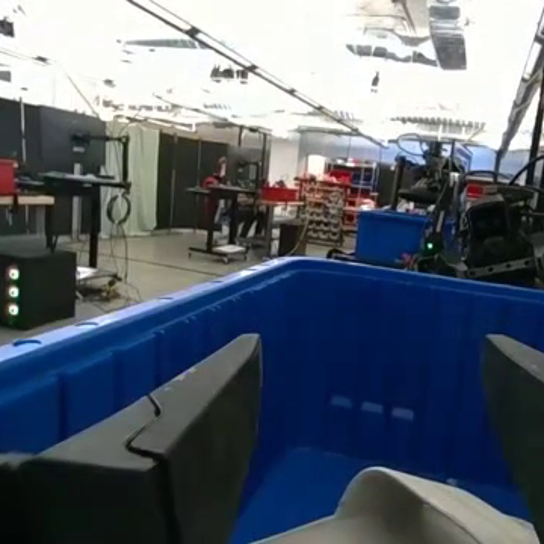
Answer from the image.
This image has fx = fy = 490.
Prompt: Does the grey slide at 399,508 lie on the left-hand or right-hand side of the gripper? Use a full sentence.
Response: Horizontally, the grey slide at 399,508 is offset from the gripper to the right.

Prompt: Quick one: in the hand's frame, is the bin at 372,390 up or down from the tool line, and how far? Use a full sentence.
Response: In the gripper's frame, the bin at 372,390 sits relative to its pointing line, up or down, at 8.9 inches down.

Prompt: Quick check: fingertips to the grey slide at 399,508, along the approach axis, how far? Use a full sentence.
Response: The fingertips would draw even with the grey slide at 399,508 after a forward move of 4.2 inches.

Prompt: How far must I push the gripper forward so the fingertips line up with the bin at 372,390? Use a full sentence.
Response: Along the gripper's pointing direction, the bin at 372,390 lies ahead of the fingertips by 13.2 inches.

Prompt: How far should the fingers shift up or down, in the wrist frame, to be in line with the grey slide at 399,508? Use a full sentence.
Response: Viewed through the wrist-mounted camera, the grey slide at 399,508 is displaced vertically from the gripper's boresight by 6.0 inches down.

